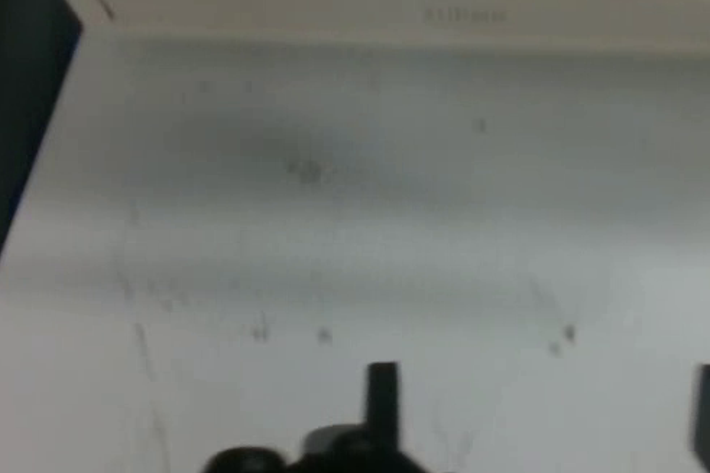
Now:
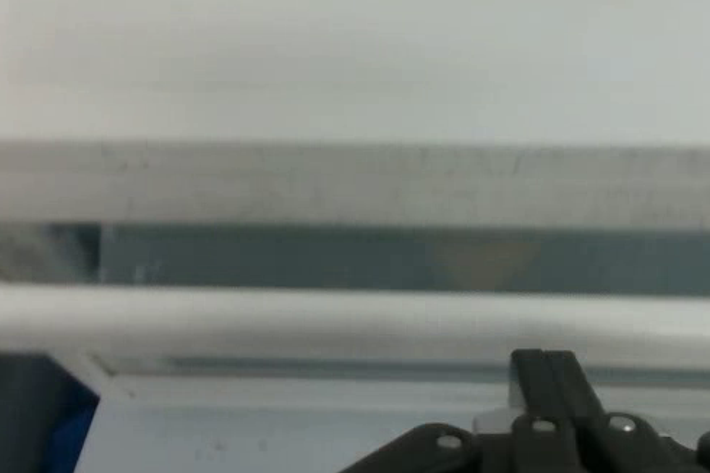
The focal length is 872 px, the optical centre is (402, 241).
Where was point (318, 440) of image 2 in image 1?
[296, 91]
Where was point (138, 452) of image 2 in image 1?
[108, 98]
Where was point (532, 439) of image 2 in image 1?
on the gripper
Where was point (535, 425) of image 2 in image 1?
on the gripper
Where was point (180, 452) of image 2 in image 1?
[152, 99]
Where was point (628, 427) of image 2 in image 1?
on the gripper
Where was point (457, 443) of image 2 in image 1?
on the gripper
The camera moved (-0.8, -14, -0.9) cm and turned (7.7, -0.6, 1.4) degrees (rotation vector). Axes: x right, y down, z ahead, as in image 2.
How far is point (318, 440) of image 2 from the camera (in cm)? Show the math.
Same point in image 1: (296, 91)
Lens distortion: small
Without the rotation = (296, 91) rotated by (-7.7, 0.6, -1.4) degrees = (304, 212)
Disparity in y = 212 - 440 = -228 px
Pixels from centre = 212 - 241 = -29 px
Depth = (focal length * move down - pixels from centre * move ahead) / disparity = (872 * (-14) - (-29) * (-0.9)) / (-228) = (-12208 - 26.1) / (-228) = -12234.1 / (-228) = 53.7 cm
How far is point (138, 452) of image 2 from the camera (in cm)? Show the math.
Same point in image 1: (108, 98)
Lens distortion: small
Without the rotation = (108, 98) rotated by (-7.7, 0.6, -1.4) degrees = (120, 224)
Disparity in y = 224 - 452 = -228 px
Pixels from centre = 224 - 241 = -17 px
Depth = (focal length * move down - pixels from centre * move ahead) / disparity = (872 * (-14) - (-17) * (-0.9)) / (-228) = (-12208 - 15.3) / (-228) = -12223.3 / (-228) = 53.6 cm
